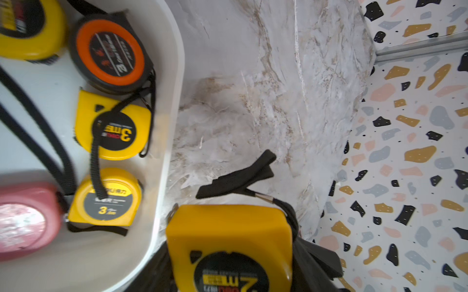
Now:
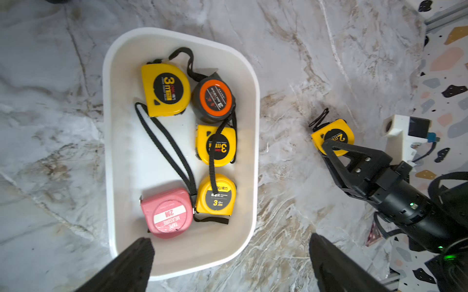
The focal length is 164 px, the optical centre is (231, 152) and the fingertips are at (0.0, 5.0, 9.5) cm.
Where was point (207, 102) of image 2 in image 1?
[94, 57]
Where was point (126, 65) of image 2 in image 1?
out of view
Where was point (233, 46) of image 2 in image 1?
out of view
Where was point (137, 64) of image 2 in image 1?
out of view
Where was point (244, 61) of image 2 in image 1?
[162, 8]
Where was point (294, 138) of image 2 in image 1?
[235, 137]
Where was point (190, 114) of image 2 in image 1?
[70, 68]
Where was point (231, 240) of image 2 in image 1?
[123, 260]
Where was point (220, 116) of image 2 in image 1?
[118, 85]
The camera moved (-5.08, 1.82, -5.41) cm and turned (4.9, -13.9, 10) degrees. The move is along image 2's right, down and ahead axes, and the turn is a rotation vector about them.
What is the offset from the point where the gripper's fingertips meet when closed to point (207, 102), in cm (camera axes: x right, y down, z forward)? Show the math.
Match in image 1: (94, 57)
Lens distortion: small
With the camera's turn undone = (94, 57) rotated by (-4.9, 13.9, -10) degrees = (144, 105)
Shift in x = 144 - 207 = -63 px
Pixels from centre = 144 - 231 = -87 px
Depth = (focal length * move right - pixels from centre * move ahead) / shift = (164 * (-5.08) - (-87) * (-5.41)) / (-63) = (-833.12 - 470.67) / (-63) = -1303.79 / (-63) = 20.7 cm
Right of the camera: about -3.0 cm
Down from the camera: about -5.8 cm
From the fingertips = (right, down, depth) - fingertips = (-3.0, -5.8, 20.7) - (0.0, 5.0, 9.5) = (-3.0, -10.8, 11.2) cm
Would closing now pinch that exact spot? no
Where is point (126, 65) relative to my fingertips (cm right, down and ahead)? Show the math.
Match in image 1: out of view, so can't triangulate
Depth: about 17.6 cm
Right of the camera: about -11.3 cm
Down from the camera: about -8.8 cm
From the fingertips = (right, down, depth) - fingertips = (-11.3, -8.8, 17.6) - (0.0, 5.0, 9.5) = (-11.3, -13.8, 8.1) cm
Would closing now pinch that exact spot? no
